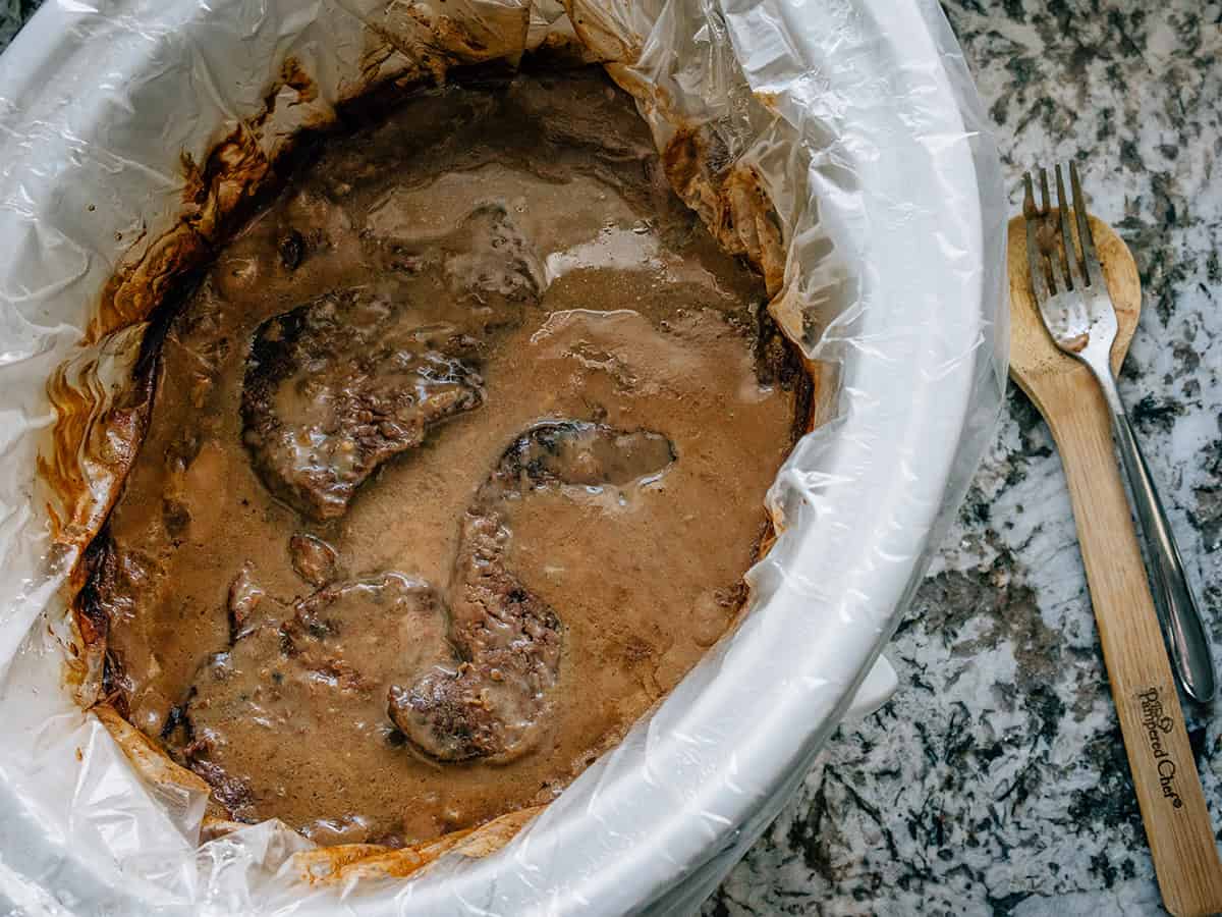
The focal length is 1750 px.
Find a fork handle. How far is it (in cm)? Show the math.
Position in the image: (1162, 561)
Edges: (1108, 373), (1206, 701)
Size in the image = sqrt((1206 - 1108)**2 + (701 - 373)**2) = 342 px
Actual size ~ 11.7 cm
Distance = focal length * actual size / size in the image = 1750 * 11.7 / 342 = 59.9 cm
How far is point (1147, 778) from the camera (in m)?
0.592
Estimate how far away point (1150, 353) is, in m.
0.615
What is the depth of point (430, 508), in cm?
57.4
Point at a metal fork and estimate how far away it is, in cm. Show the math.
Position in the image: (1093, 346)
Edges: (1041, 170), (1206, 698)
Size in the image = sqrt((1206 - 1041)**2 + (698 - 170)**2) = 553 px
Actual size ~ 19.0 cm
Distance = focal length * actual size / size in the image = 1750 * 19.0 / 553 = 60.1 cm
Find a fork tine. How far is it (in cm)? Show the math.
Position in the image: (1033, 240)
Edges: (1025, 172), (1040, 301)
Size in the image = sqrt((1040 - 1025)**2 + (301 - 172)**2) = 130 px
Actual size ~ 4.4 cm
Distance = focal length * actual size / size in the image = 1750 * 4.4 / 130 = 59.2 cm
